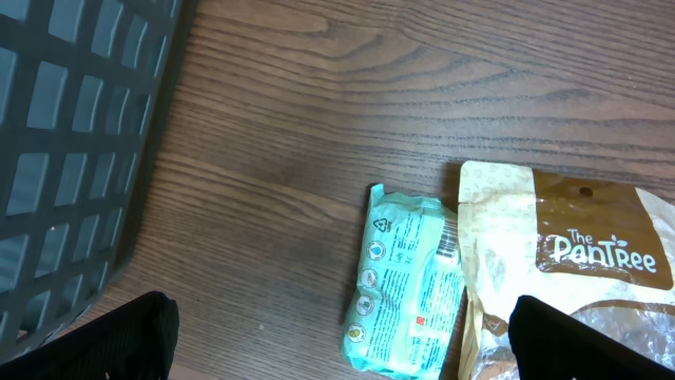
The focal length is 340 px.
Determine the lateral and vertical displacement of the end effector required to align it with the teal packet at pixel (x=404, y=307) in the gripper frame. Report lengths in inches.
1.7 inches right, then 3.8 inches down
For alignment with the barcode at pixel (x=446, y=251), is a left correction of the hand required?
No
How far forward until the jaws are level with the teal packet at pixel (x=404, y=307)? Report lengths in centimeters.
9.8 centimeters
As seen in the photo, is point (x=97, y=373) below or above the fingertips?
Below
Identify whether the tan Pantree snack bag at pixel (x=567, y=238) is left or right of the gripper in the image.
Right
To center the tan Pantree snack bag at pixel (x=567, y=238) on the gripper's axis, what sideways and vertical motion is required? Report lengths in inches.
5.1 inches right, then 1.4 inches down
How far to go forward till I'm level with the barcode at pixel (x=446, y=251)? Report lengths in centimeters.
11.5 centimeters
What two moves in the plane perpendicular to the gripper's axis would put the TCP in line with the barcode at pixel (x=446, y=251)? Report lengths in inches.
2.8 inches right, then 2.5 inches down
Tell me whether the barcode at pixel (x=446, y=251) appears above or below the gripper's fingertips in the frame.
Above
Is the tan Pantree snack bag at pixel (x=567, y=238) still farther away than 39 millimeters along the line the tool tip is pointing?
Yes
